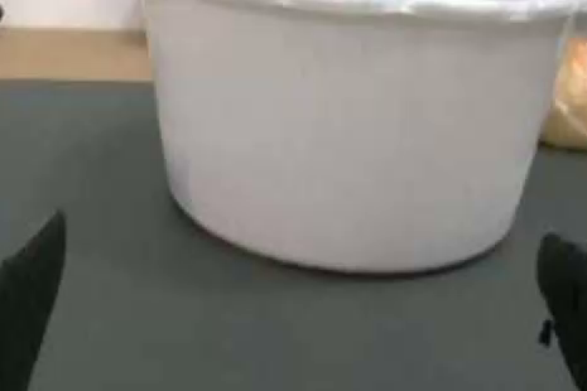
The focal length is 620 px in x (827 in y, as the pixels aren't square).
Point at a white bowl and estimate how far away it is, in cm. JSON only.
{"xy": [354, 112], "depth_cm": 23.9}
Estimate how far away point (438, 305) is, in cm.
26.1
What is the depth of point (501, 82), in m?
0.246
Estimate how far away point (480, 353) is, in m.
0.234
